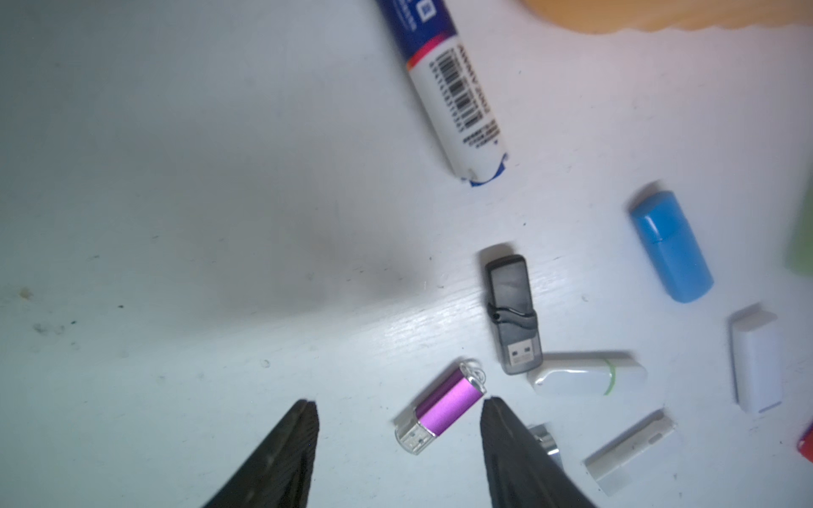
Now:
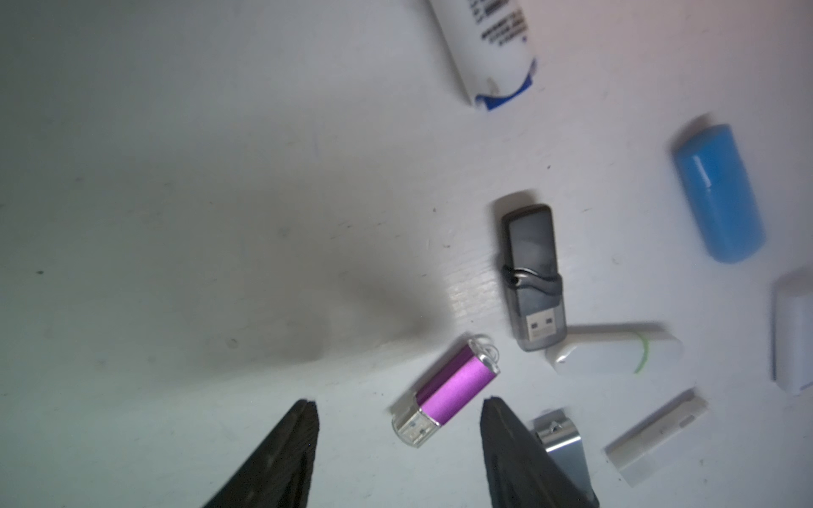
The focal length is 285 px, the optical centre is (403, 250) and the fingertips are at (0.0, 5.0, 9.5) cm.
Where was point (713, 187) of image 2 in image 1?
[663, 240]
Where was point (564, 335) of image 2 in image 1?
[541, 361]
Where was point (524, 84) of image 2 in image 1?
[499, 170]
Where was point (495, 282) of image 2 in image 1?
[482, 315]
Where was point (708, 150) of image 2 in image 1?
[657, 211]
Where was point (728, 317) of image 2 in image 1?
[689, 347]
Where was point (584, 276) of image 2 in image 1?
[559, 311]
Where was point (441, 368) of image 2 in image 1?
[436, 387]
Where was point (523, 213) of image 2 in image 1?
[502, 263]
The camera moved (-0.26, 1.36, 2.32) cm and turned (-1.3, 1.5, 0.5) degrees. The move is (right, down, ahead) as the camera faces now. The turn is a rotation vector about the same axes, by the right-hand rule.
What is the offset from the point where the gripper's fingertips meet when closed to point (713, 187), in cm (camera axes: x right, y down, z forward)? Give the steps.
Match in image 1: (663, 240)
Lens distortion: small
Corrected for the turn = (663, 240) rotated by (1.3, -1.5, -0.5) degrees = (650, 232)
Shift in x = 650 - 713 = -63 px
Pixels from centre = 650 - 403 = 247 px
Depth = (focal length · move right - pixels from centre · move ahead) / shift = (285 · (-0.26) - 247 · 2.32) / (-63) = (-74.1 - 573.04) / (-63) = -647.14 / (-63) = 10.3 cm
Right of the camera = (x - centre x) · depth / focal length = (713 - 403) · 10.3 / 285 = 11.2 cm
Down from the camera = (y - centre y) · depth / focal length = (187 - 250) · 10.3 / 285 = -2.3 cm
Offset = (right, down, depth) - fingertips = (11.2, -2.3, 10.3) - (0.0, 5.0, 9.5) = (11.2, -7.3, 0.8) cm
Between the fingers? no
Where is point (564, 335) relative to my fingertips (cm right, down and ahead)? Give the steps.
Match in image 1: (541, 361)
Lens distortion: small
Corrected for the turn = (541, 361) rotated by (1.3, -1.5, -0.5) degrees = (532, 351)
Shift in x = 532 - 564 = -32 px
Pixels from centre = 532 - 403 = 129 px
Depth = (focal length · move right - pixels from centre · move ahead) / shift = (285 · (-0.26) - 129 · 2.32) / (-32) = (-74.1 - 299.28) / (-32) = -373.38 / (-32) = 11.7 cm
Right of the camera ≈ 6.6 cm
Down from the camera ≈ 3.3 cm
Offset = (right, down, depth) - fingertips = (6.6, 3.3, 11.7) - (0.0, 5.0, 9.5) = (6.6, -1.7, 2.2) cm
Between the fingers? no
